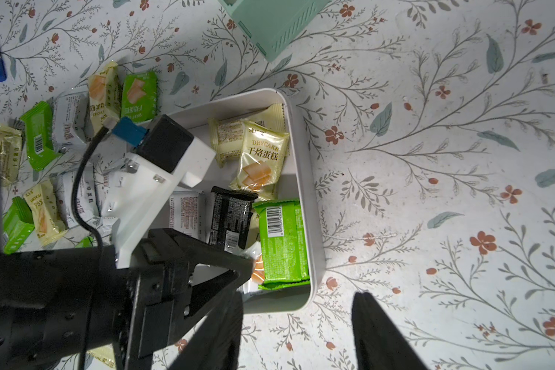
Given the gripper's current pointing direction, how far ahead of the fingertips is the barcoded green packet @ (284, 241)?
[a] 0.12 m
[b] 0.19 m
-> a
Robot, is the black packet @ (230, 220) under 0.4 m from your finger tips?
[a] No
[b] Yes
-> b
